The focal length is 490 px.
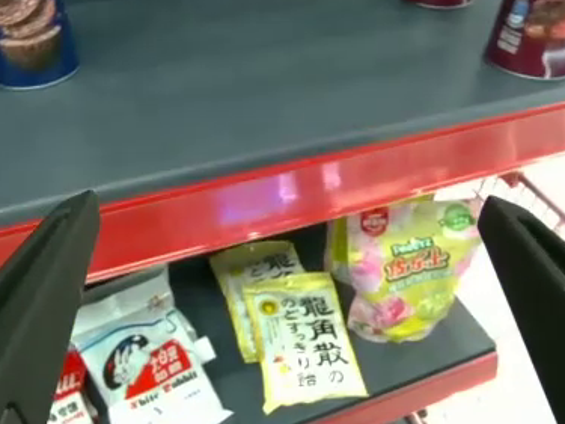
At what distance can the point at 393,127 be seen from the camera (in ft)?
1.03

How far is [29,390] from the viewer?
0.279 feet

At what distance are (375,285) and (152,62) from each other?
0.38m

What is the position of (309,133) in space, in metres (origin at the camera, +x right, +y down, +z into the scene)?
(0.016, -0.047, 0.305)

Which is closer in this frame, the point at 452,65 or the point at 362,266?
the point at 452,65

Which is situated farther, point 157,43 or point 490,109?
point 157,43

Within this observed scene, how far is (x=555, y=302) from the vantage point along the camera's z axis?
0.331 feet

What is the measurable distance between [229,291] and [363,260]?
21.1 centimetres

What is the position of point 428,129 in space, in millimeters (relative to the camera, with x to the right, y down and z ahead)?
(92, -52, 320)

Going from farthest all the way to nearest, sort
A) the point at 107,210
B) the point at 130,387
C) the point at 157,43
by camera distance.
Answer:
1. the point at 130,387
2. the point at 157,43
3. the point at 107,210

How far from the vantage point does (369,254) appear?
598 mm

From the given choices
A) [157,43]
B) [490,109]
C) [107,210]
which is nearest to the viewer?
[107,210]

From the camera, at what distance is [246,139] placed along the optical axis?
300 mm

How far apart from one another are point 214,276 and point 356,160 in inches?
18.53

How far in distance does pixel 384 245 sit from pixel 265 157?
0.34 m

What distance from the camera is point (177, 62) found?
0.38m

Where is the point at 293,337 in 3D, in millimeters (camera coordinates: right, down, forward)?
(13, 165, 647)

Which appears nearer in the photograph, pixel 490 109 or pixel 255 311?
pixel 490 109

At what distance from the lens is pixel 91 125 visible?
1.020 feet

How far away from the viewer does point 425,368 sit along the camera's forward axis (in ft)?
2.15

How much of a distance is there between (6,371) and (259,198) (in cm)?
21.8

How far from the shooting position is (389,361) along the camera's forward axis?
0.66m

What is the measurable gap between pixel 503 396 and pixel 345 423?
0.66 m
